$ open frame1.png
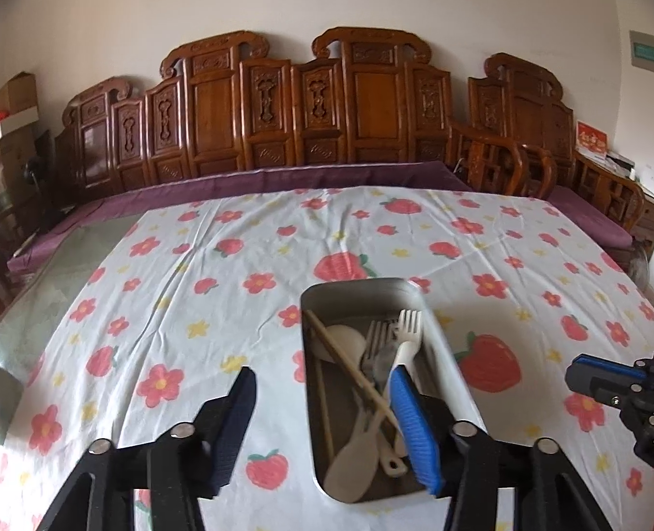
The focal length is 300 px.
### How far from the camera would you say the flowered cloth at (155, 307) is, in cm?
~35.0 centimetres

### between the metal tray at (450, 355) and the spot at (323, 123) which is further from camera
the spot at (323, 123)

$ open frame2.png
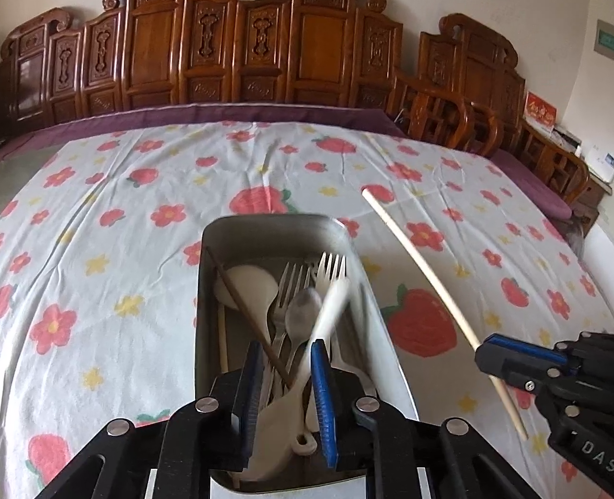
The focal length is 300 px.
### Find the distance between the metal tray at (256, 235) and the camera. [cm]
~25.6 centimetres

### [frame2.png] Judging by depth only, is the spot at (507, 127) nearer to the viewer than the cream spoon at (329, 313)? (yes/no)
no

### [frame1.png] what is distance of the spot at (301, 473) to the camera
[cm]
~18.8 centimetres

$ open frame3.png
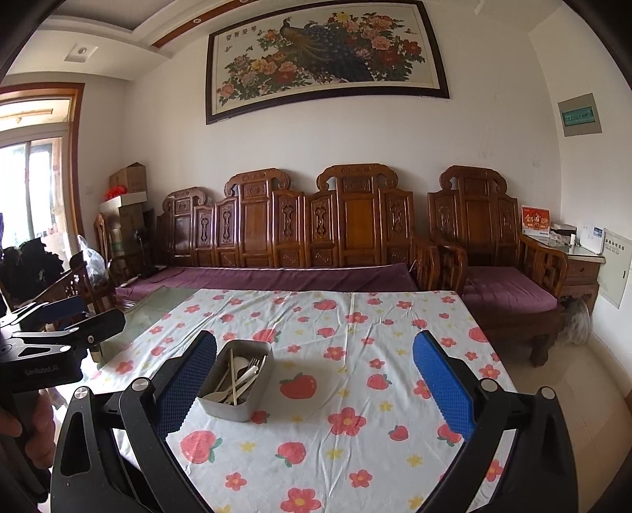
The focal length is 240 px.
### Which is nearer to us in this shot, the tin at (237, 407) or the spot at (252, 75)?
the tin at (237, 407)

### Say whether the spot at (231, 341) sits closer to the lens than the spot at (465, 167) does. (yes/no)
yes

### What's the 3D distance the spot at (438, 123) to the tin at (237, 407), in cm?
~172.8 centimetres

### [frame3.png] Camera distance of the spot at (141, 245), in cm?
~159.0 centimetres

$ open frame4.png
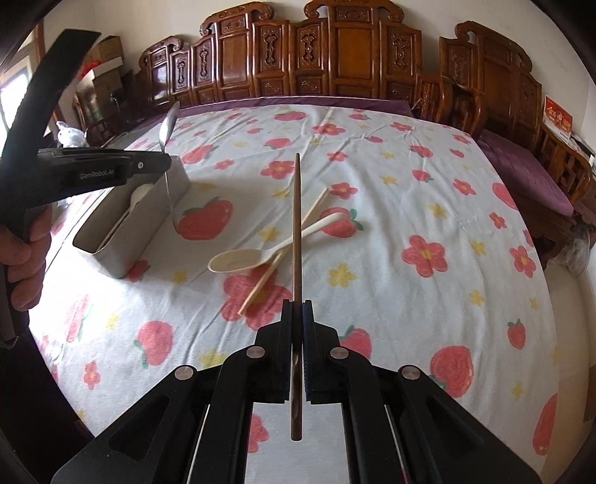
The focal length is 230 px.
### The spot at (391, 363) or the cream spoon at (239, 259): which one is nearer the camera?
the spot at (391, 363)

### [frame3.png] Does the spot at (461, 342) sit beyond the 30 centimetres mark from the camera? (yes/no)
yes

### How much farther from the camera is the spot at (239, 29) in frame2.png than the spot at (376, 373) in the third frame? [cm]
42.4 centimetres

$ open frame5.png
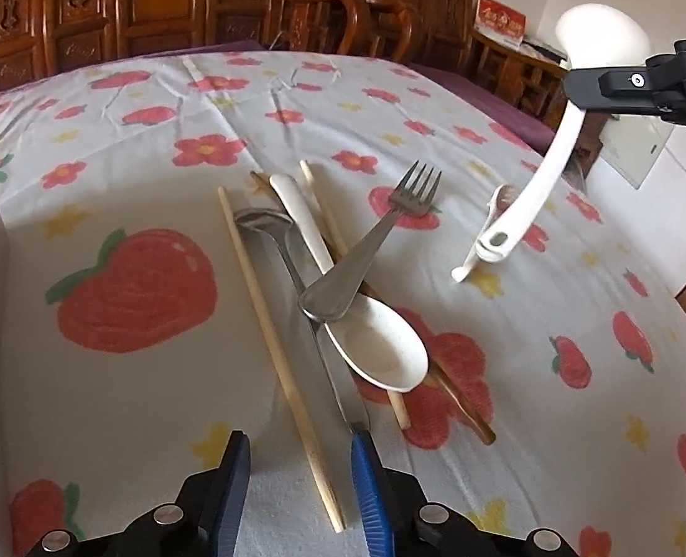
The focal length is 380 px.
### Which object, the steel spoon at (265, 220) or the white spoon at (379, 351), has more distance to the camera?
the steel spoon

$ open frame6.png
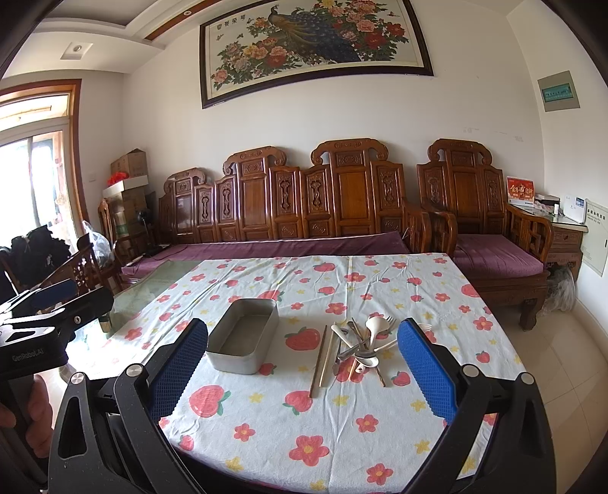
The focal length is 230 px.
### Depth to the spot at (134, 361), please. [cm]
~43.2 centimetres

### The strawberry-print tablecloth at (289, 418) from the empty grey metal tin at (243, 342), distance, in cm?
~23.1 centimetres

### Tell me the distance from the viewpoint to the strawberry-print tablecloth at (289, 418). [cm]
~31.2 centimetres

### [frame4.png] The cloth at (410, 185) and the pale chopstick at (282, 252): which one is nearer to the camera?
the pale chopstick

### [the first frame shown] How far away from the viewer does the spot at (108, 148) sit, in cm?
~111.9 centimetres

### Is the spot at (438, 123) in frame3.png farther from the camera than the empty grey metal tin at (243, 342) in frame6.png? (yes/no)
yes

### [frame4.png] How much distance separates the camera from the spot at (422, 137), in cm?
~39.8 centimetres

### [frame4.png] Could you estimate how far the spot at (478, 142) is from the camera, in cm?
~55.6 centimetres

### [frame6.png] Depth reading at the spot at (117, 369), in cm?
~39.5 centimetres

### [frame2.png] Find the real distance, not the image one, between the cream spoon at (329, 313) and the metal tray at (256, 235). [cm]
~10.0 centimetres

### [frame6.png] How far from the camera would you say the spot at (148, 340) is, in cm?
~51.1 centimetres

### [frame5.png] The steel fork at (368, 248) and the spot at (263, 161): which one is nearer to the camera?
the steel fork at (368, 248)

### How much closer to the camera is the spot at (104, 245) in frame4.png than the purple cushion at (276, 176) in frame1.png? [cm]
80.5 centimetres

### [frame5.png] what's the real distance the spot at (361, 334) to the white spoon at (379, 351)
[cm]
~1.1 centimetres

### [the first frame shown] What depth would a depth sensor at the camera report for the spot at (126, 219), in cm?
~61.9 centimetres

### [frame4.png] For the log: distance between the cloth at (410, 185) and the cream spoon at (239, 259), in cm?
~25.1 centimetres

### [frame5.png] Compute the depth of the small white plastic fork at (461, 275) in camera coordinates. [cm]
~20.4 centimetres

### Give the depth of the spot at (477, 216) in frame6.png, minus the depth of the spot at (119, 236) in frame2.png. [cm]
94.5 centimetres

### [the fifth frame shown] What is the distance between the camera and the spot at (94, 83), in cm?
~35.4 centimetres

